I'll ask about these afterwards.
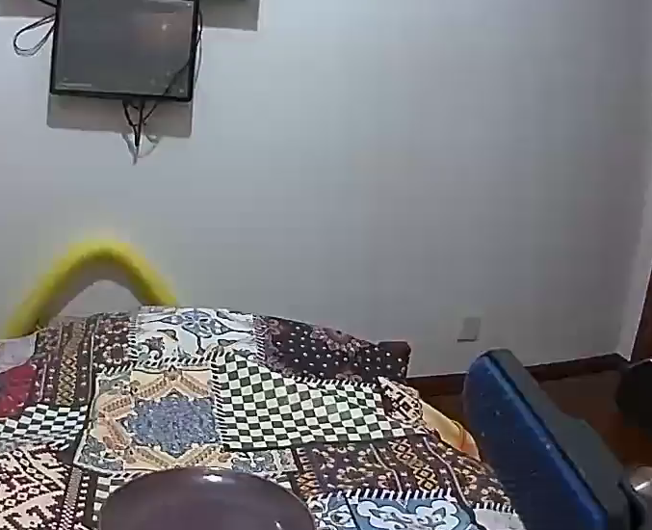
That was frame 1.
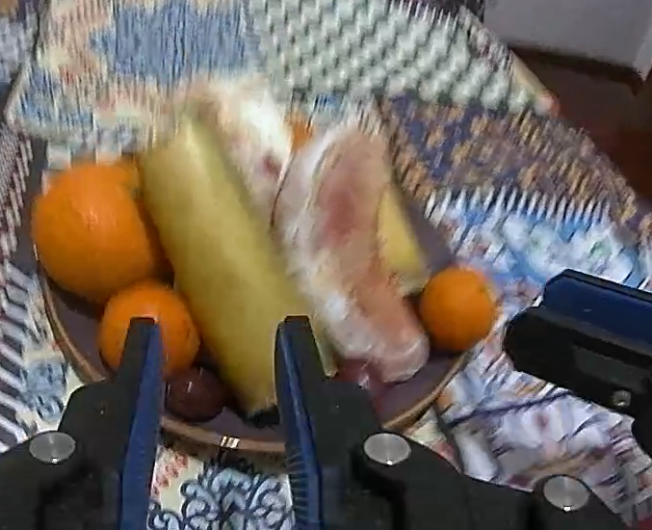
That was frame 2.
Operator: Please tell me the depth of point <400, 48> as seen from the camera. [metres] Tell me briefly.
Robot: I'd say 0.47 m.
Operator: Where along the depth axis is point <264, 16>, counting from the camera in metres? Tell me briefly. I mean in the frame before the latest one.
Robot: Point <264, 16> sits about 1.59 m away.
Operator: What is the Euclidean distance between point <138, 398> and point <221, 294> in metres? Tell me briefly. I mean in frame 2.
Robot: 0.10 m
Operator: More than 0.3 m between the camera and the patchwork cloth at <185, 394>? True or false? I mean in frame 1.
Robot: True.
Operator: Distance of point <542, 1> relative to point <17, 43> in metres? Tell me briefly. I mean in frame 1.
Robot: ~1.73 m
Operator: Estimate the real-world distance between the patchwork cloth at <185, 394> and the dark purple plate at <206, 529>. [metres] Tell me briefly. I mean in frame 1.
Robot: 0.29 m
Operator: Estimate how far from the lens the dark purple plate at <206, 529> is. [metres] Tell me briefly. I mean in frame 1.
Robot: The dark purple plate at <206, 529> sits about 0.51 m away.
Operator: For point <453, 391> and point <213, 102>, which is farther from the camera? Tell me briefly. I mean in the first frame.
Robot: Probably point <453, 391>.
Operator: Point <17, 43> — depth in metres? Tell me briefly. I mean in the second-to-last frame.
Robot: Around 1.40 m.
